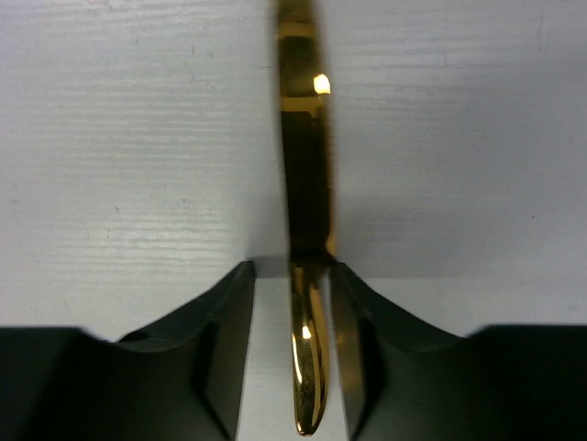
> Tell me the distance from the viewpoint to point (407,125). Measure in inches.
About 4.9 inches.
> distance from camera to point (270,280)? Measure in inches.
About 5.9 inches.
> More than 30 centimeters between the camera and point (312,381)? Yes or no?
No.
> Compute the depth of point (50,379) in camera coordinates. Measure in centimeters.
About 3.2 centimeters.
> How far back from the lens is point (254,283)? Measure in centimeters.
About 14.5 centimeters.
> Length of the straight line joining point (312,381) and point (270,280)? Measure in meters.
About 0.054 meters.
